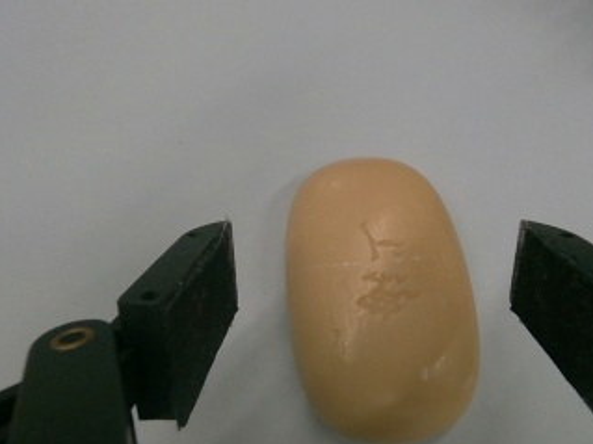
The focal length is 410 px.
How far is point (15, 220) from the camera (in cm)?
15.1
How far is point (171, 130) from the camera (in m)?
0.171
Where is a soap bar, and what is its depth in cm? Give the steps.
Position in the image: (382, 298)
Edges: (288, 314), (470, 288)
Size in pixels = sqrt((470 - 288)^2 + (314 - 288)^2) = 184 px
Actual size: about 5.7 cm
Distance from the camera = focal length * actual size / size in pixels = 410 * 5.7 / 184 = 12.7 cm
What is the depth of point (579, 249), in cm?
8.2
